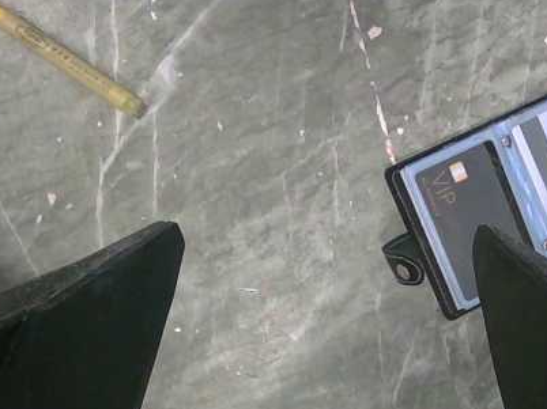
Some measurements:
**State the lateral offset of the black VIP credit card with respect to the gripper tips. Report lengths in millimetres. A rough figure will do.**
right: 67

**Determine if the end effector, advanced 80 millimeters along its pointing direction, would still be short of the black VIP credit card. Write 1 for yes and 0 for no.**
1

